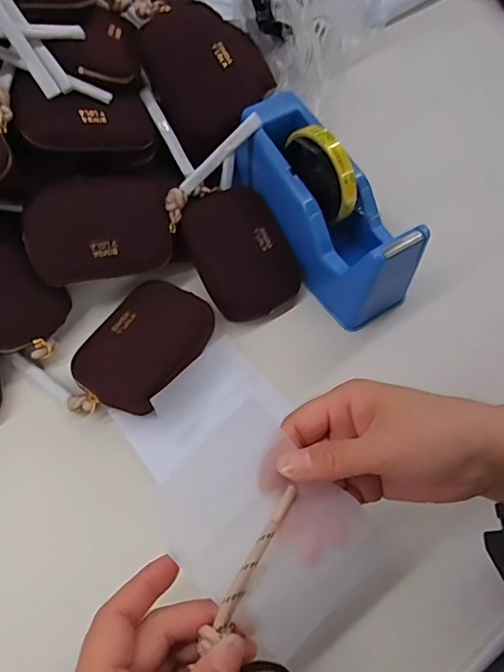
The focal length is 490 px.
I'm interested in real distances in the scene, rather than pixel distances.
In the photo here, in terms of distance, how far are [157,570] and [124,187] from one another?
0.969 ft

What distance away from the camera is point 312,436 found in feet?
0.926

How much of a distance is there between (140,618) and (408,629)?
20.9 cm

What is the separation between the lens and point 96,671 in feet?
0.661

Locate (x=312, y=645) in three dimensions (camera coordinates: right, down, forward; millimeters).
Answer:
(41, 211, 330)

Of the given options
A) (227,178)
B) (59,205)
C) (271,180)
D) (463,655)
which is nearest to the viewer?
(463,655)

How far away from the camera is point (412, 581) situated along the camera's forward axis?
34.8cm

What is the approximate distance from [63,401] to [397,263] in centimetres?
28.6

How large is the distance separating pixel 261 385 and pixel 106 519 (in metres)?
0.157

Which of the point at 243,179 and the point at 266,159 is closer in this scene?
the point at 266,159

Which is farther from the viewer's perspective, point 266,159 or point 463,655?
point 266,159

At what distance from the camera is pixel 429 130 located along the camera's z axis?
0.828 metres

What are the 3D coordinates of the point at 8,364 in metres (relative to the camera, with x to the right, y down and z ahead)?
(-0.204, 0.024, 0.401)

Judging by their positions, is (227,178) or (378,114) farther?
(378,114)

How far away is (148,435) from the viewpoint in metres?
0.379

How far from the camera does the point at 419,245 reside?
0.378 m

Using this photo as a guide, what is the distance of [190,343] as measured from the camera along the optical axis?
0.393 meters

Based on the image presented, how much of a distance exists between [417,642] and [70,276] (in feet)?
1.238

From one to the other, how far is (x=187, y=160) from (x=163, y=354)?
187 mm

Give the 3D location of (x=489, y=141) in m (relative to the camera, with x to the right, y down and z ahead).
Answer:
(0.362, -0.297, 0.752)

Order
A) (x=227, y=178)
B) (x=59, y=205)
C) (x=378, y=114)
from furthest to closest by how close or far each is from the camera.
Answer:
(x=378, y=114) → (x=227, y=178) → (x=59, y=205)

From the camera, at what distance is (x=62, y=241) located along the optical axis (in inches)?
15.40

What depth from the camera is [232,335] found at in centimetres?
41.9
